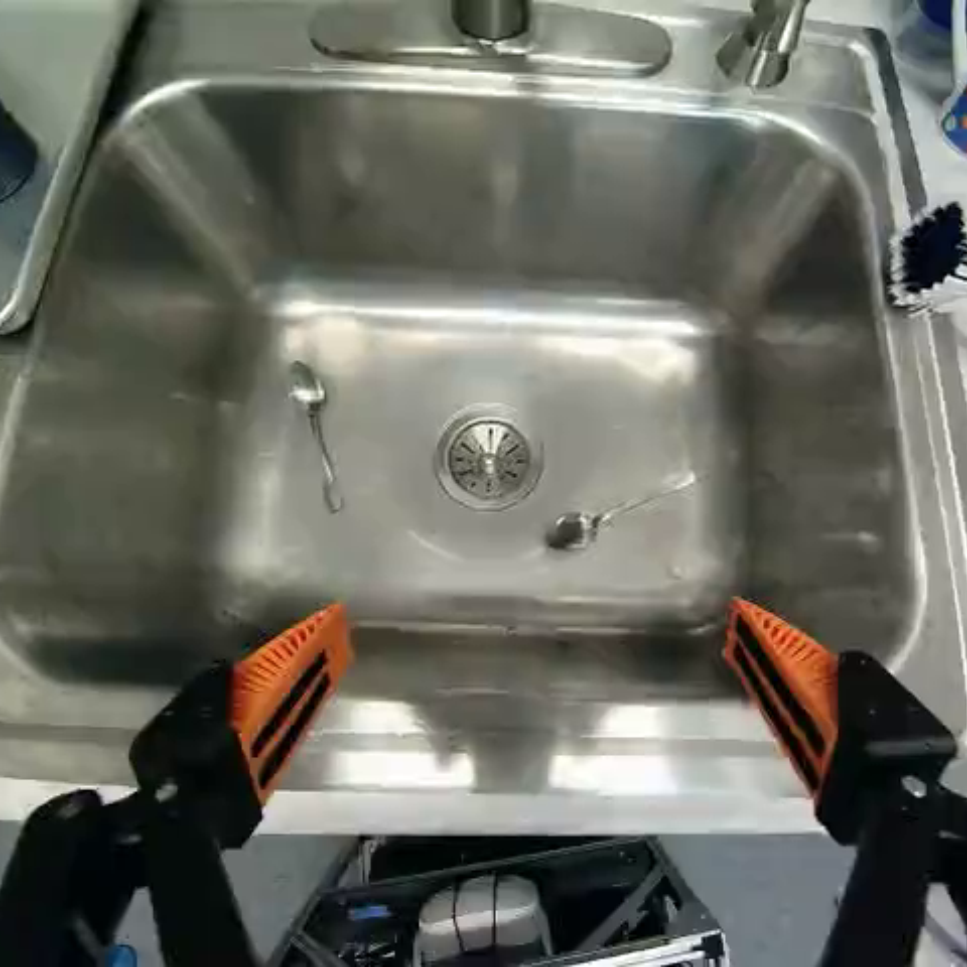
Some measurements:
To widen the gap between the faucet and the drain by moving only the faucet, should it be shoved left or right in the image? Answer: right
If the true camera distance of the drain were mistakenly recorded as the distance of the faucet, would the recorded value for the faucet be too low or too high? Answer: too high
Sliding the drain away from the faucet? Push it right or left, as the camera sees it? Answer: left
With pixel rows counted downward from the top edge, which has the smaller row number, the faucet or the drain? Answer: the faucet
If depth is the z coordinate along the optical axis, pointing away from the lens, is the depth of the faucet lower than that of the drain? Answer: yes
